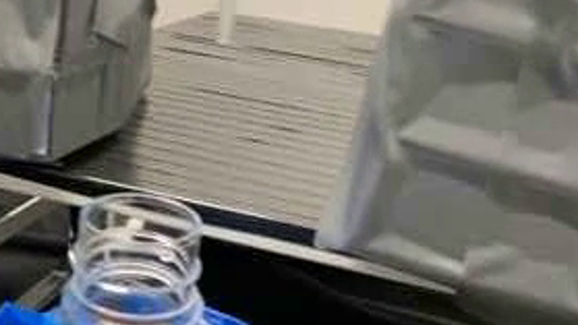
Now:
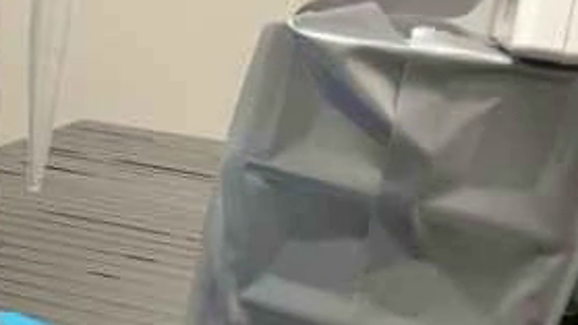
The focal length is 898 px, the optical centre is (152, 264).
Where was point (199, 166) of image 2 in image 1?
[327, 53]
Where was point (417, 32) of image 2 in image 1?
out of view
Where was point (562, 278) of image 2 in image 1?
out of view
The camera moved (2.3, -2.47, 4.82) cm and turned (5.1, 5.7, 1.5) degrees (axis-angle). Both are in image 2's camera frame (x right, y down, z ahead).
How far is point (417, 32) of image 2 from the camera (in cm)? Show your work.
Same point in image 1: out of view, so can't triangulate
Estimated depth ≈ 20.6 cm
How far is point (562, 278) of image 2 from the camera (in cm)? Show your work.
Same point in image 1: out of view, so can't triangulate
Estimated depth ≈ 21.2 cm
